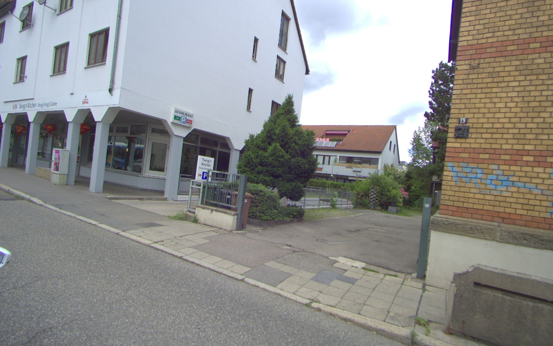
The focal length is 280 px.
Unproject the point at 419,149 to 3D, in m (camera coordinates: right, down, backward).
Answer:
(18.76, -4.04, -37.68)

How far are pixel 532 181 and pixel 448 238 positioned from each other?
138 centimetres

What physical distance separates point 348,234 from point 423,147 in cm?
3492

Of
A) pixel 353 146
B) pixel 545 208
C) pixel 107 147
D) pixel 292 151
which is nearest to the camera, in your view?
pixel 545 208

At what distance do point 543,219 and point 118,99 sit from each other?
1159 centimetres

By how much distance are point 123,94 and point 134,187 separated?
4853 millimetres

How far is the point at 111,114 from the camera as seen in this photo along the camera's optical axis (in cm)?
1059

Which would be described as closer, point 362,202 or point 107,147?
point 107,147

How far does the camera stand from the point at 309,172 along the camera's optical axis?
10.1 m

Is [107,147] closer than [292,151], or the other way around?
[292,151]

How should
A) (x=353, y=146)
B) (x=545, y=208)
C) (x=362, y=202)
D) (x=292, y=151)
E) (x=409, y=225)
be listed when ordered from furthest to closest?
1. (x=353, y=146)
2. (x=362, y=202)
3. (x=409, y=225)
4. (x=292, y=151)
5. (x=545, y=208)

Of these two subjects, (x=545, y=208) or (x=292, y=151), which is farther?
(x=292, y=151)

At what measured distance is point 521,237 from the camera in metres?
4.11

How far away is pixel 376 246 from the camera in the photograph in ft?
24.1

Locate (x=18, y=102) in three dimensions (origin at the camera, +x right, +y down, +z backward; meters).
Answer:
(-13.92, -4.07, -15.28)

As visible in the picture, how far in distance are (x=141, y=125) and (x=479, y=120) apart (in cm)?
1351

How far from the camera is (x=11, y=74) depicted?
16008 mm

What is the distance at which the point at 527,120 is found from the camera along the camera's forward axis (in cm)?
423

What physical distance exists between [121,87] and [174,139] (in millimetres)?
2782

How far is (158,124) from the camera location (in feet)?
44.3

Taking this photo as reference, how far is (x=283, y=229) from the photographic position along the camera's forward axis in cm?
832

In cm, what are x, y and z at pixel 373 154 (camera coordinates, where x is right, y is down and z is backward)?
(1180, -310, -3516)

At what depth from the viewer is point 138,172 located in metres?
14.7
